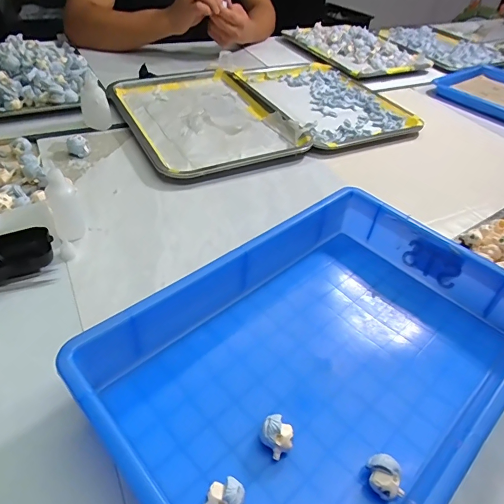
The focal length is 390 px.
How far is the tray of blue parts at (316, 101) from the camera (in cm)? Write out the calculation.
Opposite edges: (233, 73), (422, 126)
Actual size ≈ 40.5 cm
Size in the image = √((422 - 233)² + (126 - 73)²) = 196 px
Depth = focal length · actual size / size in the image = 390 · 40.5 / 196 = 80.6 cm
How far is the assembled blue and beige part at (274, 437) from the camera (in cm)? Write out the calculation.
Opposite edges: (276, 414), (276, 461)
Actual size ≈ 3.6 cm
Size in the image = 461 - 414 = 47 px
Depth = focal length · actual size / size in the image = 390 · 3.6 / 47 = 29.9 cm
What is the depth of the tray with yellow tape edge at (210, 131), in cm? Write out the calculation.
Opposite edges: (109, 88), (311, 144)
Actual size ≈ 37.5 cm
Size in the image = √((311 - 109)² + (144 - 88)²) = 210 px
Depth = focal length · actual size / size in the image = 390 · 37.5 / 210 = 69.6 cm
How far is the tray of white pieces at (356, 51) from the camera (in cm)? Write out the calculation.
Opposite edges: (282, 32), (432, 64)
Actual size ≈ 40.0 cm
Size in the image = √((432 - 282)² + (64 - 32)²) = 153 px
Depth = focal length · actual size / size in the image = 390 · 40.0 / 153 = 102.0 cm
